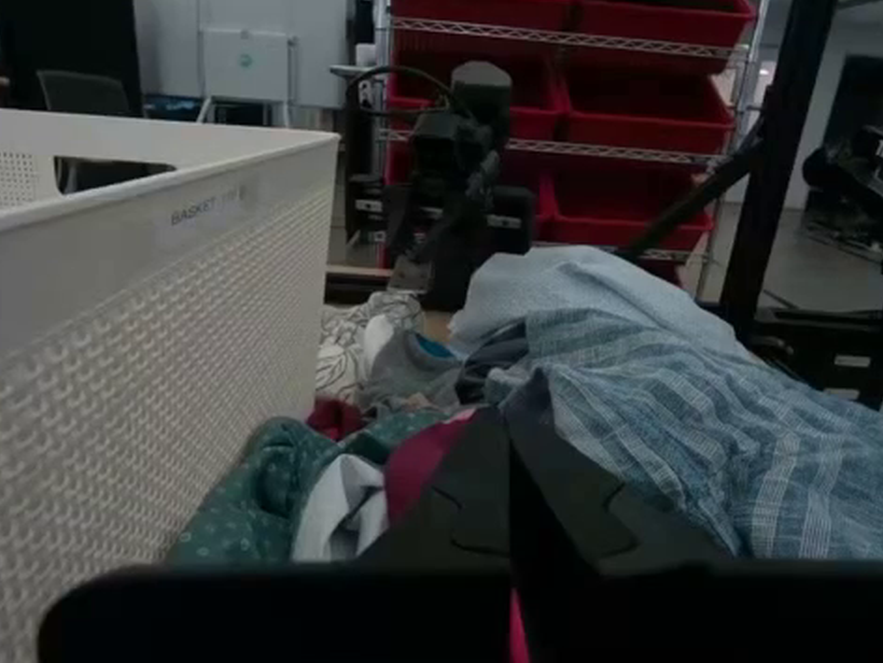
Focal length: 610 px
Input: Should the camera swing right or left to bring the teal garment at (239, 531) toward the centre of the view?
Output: left
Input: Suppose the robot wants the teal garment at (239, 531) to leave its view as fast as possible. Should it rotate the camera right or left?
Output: right
